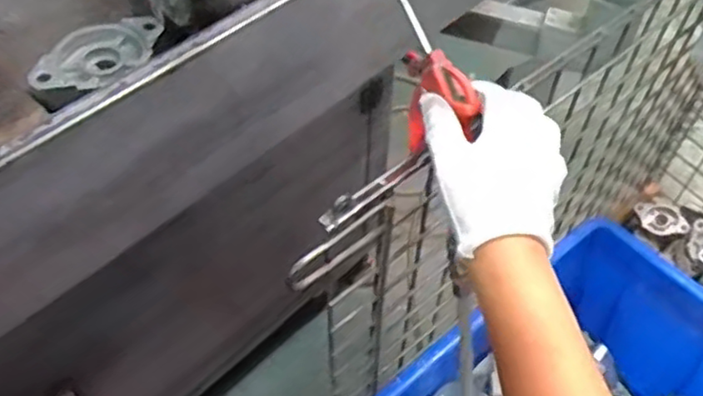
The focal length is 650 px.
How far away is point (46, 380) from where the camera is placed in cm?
74.3

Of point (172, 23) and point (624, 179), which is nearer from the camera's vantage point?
point (172, 23)

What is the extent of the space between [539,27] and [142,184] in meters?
0.586

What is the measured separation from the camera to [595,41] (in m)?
0.550

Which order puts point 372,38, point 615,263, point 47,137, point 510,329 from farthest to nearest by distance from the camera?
1. point 615,263
2. point 372,38
3. point 47,137
4. point 510,329

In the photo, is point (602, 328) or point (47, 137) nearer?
point (47, 137)

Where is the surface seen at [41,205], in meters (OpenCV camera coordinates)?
(-0.207, 0.005, 0.456)

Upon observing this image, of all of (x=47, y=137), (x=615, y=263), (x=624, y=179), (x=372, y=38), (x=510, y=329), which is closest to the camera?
(x=510, y=329)

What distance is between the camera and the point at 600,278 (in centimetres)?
88.8

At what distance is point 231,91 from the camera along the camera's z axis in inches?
21.14

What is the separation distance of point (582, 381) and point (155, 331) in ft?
2.041

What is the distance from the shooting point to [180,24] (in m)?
0.517

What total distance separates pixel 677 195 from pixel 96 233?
103.1cm

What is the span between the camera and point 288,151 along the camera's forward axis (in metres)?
0.830

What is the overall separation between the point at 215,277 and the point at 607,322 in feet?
1.849

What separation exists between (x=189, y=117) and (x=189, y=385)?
1.985 ft

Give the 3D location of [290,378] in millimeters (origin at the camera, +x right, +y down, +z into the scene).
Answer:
(-111, 331, 1207)

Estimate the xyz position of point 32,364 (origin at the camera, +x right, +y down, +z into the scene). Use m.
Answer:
(-0.320, 0.169, 0.688)

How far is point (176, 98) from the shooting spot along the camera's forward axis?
0.494 m

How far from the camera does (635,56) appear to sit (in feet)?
2.157

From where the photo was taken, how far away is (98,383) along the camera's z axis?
2.680 feet

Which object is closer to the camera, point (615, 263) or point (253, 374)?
point (615, 263)

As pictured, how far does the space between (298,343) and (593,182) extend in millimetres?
652
